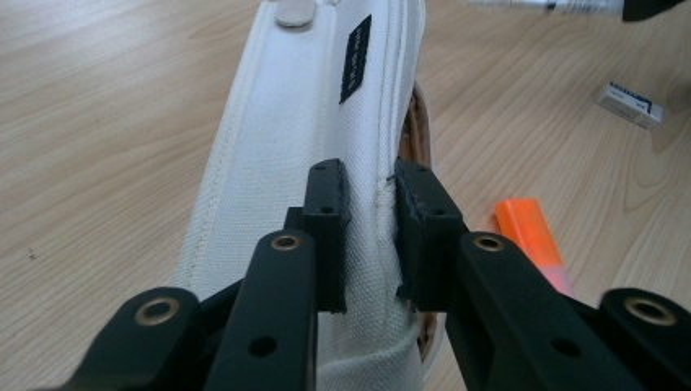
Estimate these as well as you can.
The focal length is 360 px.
width of the small white eraser at pixel (x=618, y=100) in scene - 2.0 cm
viewer distance to the orange highlighter at pixel (x=523, y=227) - 18.9 cm
distance from the small white eraser at pixel (x=618, y=100) to the orange highlighter at pixel (x=523, y=227) - 16.0 cm
camera range to the small white eraser at pixel (x=618, y=100) - 26.4 cm
